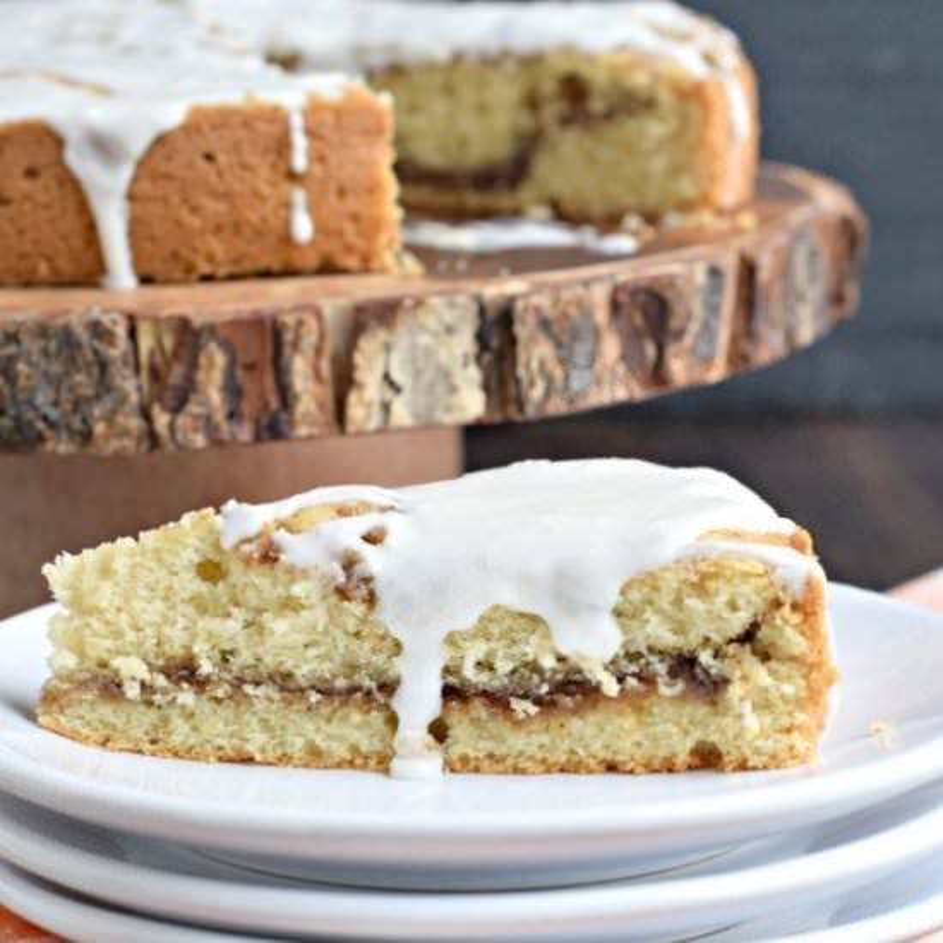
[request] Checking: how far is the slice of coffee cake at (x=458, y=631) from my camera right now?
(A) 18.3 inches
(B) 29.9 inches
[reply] (A) 18.3 inches
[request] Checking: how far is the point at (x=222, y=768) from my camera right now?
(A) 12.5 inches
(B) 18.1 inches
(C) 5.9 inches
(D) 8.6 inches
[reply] (B) 18.1 inches
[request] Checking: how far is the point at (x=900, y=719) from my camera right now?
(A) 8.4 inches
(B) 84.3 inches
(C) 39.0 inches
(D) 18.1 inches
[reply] (D) 18.1 inches
